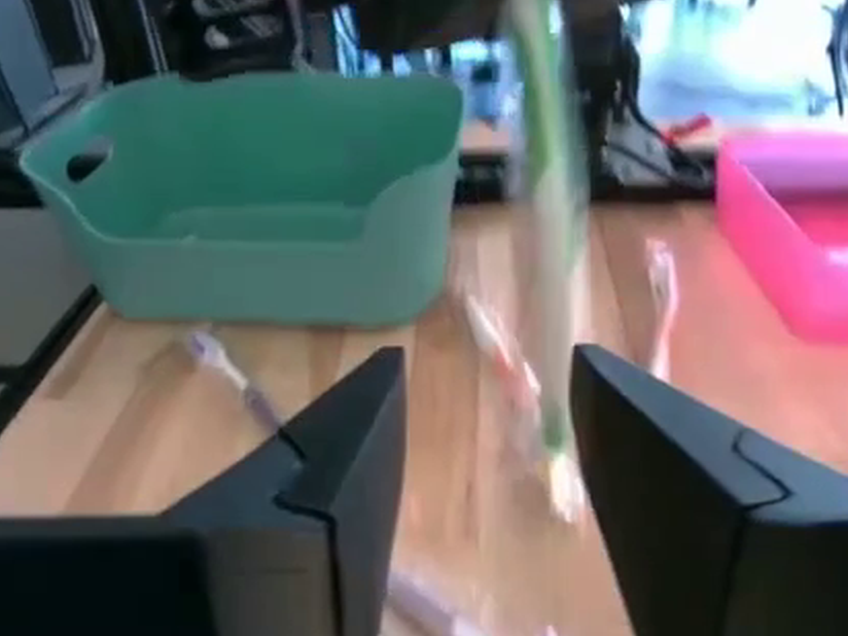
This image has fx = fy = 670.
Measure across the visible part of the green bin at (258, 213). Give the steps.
Actual size ≈ 24.3 cm
Opposite edges: (39, 194), (448, 202)
Apparent size = √((448 − 39)² + (202 − 194)²) = 409 px
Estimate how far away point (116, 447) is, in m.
0.369
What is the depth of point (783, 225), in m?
0.424
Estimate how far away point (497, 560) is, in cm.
30.5
